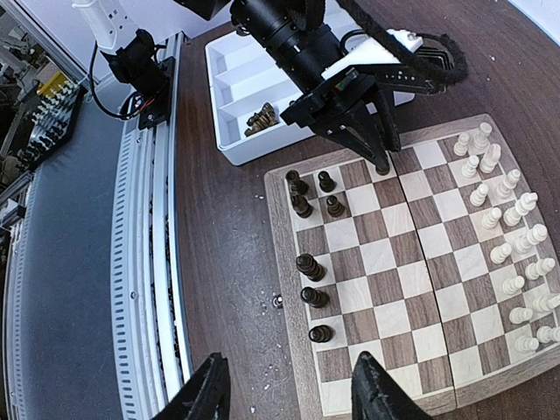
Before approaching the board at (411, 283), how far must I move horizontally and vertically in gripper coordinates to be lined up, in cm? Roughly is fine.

The sideways and vertical offset from the gripper's axis to the board at (411, 283) is 11 centimeters right and 8 centimeters down.

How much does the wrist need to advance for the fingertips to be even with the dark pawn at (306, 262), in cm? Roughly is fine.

14 centimeters or so.

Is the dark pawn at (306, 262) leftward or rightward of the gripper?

Easy: right.

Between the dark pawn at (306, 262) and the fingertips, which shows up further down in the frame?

In the frame, the fingertips appear further down.

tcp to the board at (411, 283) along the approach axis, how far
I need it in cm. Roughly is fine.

14 centimeters from the fingertips.

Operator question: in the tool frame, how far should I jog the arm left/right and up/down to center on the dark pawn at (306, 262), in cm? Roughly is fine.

The gripper should go 2 centimeters right and 5 centimeters down.

